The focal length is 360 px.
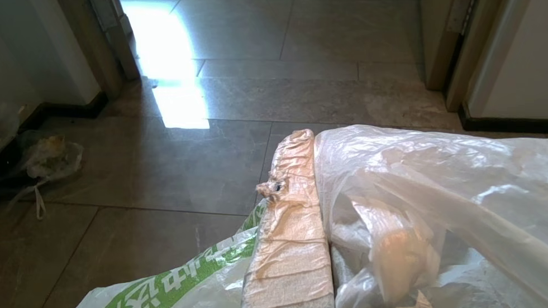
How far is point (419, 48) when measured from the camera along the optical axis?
144.6 centimetres

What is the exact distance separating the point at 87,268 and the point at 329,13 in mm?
1473

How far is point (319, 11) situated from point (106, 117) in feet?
3.59

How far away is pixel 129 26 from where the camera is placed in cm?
156.0

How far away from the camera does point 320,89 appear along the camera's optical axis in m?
1.27

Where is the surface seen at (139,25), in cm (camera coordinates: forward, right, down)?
(174.4, -63.9, -60.8)

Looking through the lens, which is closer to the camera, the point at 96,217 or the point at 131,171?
the point at 96,217

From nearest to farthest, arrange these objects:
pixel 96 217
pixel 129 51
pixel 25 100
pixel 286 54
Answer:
pixel 96 217, pixel 25 100, pixel 129 51, pixel 286 54

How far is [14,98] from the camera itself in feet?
3.67

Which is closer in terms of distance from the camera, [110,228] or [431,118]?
[110,228]

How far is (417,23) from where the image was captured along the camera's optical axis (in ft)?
5.30

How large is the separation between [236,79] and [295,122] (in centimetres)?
33.9

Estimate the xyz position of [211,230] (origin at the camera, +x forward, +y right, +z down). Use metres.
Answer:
(0.879, -0.152, 0.188)

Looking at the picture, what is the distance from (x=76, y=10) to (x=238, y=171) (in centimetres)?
69.1

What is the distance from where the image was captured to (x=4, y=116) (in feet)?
3.04

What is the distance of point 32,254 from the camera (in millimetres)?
862

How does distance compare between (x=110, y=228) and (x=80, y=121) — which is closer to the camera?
(x=110, y=228)

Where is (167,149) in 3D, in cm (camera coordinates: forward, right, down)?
(109.6, -31.9, -1.2)

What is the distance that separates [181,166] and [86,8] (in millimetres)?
586

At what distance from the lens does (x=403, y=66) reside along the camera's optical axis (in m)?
1.35

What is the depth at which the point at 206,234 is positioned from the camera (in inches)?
34.31

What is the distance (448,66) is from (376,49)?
0.38 m

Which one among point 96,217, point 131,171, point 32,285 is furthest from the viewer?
point 131,171
